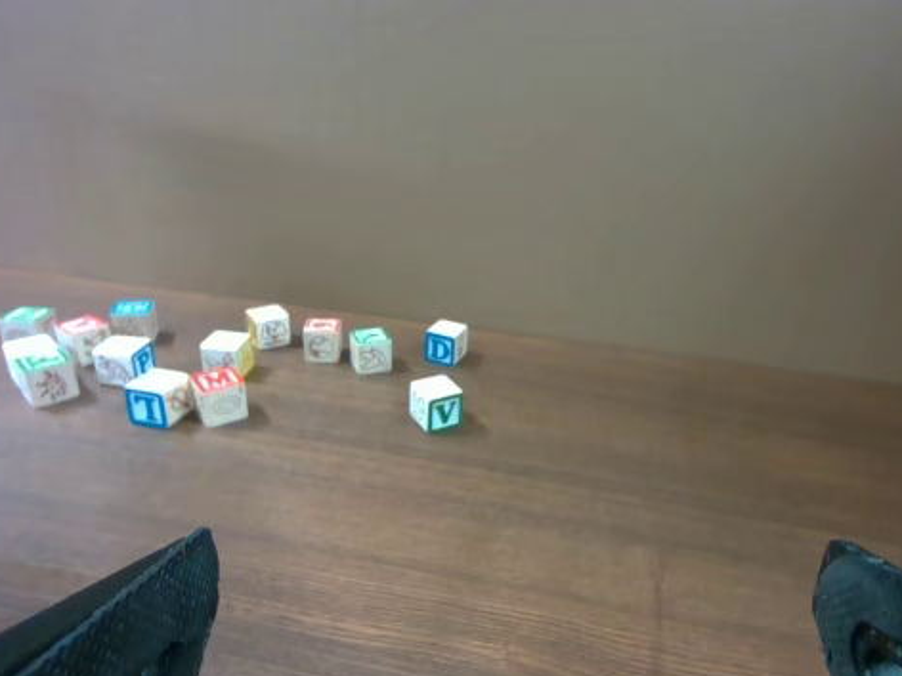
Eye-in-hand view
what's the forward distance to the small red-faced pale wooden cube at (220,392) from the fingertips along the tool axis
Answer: 301 millimeters.
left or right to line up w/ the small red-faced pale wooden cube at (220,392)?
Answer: Left.
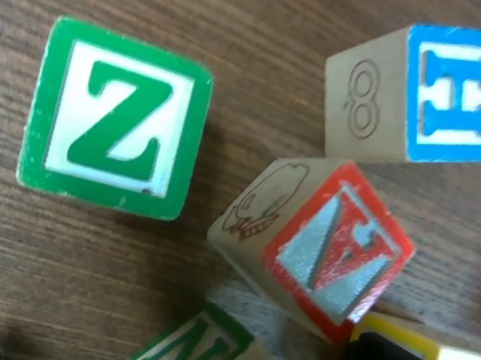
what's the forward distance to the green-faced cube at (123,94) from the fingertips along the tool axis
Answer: 9 millimeters.
